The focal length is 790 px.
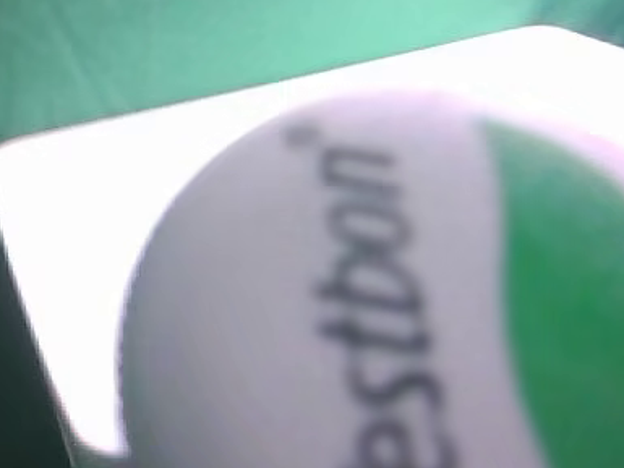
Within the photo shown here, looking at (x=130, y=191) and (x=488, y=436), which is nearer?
(x=488, y=436)

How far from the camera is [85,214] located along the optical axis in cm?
32.9

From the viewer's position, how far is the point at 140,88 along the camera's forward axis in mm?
419

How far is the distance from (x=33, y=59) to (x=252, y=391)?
37.0 centimetres

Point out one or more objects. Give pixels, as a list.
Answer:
- water bottle (448,363)

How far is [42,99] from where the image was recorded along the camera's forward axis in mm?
403

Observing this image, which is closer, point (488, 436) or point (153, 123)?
point (488, 436)

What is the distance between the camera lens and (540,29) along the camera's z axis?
490 mm

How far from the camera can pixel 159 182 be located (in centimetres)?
34.7

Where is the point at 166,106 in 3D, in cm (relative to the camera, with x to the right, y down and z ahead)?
(-7.6, -6.7, 42.7)

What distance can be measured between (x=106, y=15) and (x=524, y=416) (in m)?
0.378

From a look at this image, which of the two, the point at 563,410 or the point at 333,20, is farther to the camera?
the point at 333,20

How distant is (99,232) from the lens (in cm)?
31.6

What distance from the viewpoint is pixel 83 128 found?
1.322 ft

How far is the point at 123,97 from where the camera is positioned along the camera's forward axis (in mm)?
418

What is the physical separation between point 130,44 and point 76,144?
0.196 ft

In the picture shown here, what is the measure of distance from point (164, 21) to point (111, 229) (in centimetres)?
13.8

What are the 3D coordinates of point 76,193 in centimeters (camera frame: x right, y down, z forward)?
(-9.7, -1.7, 34.4)
